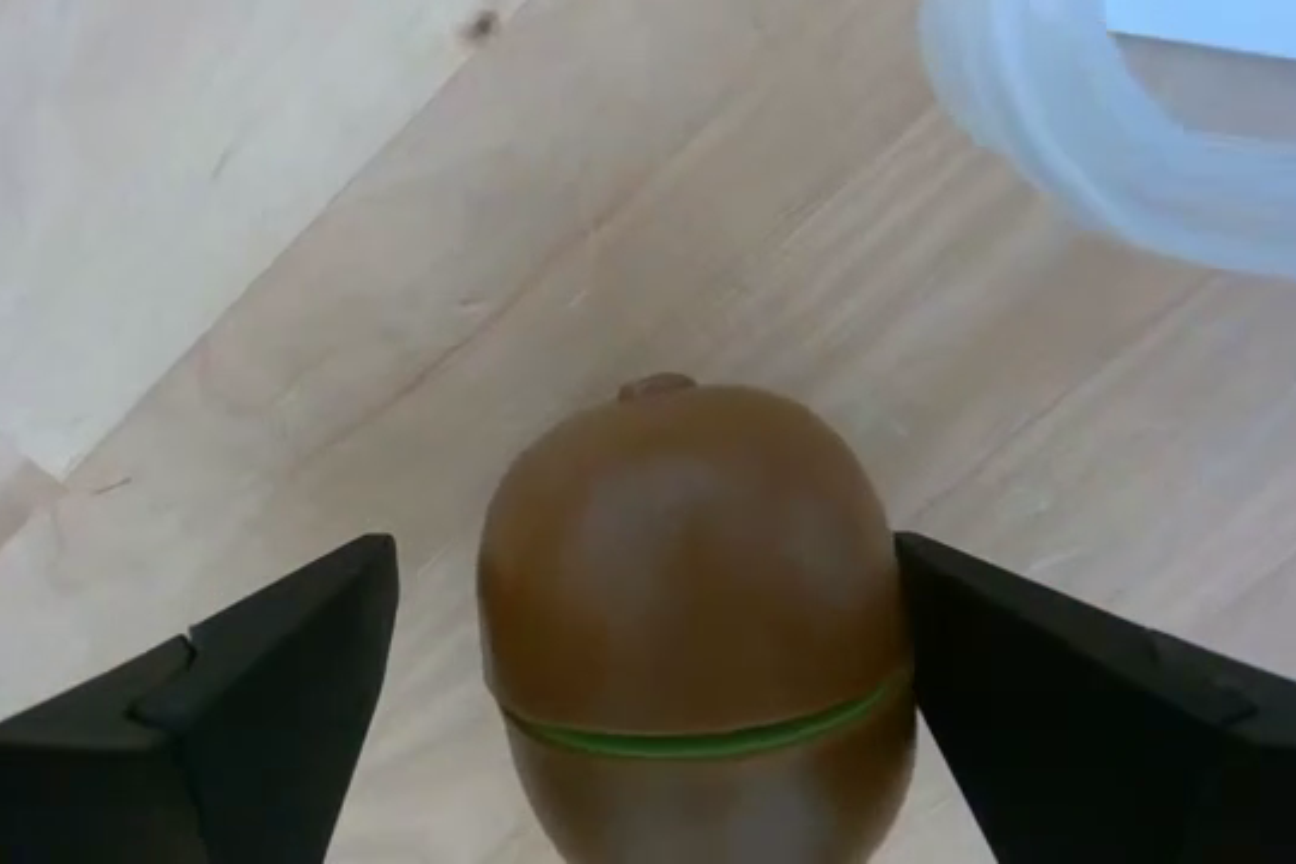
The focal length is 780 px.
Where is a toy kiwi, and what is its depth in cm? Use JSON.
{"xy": [699, 639], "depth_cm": 8.1}
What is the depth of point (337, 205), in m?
0.11
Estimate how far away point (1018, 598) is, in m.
0.08
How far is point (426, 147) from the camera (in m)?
0.11
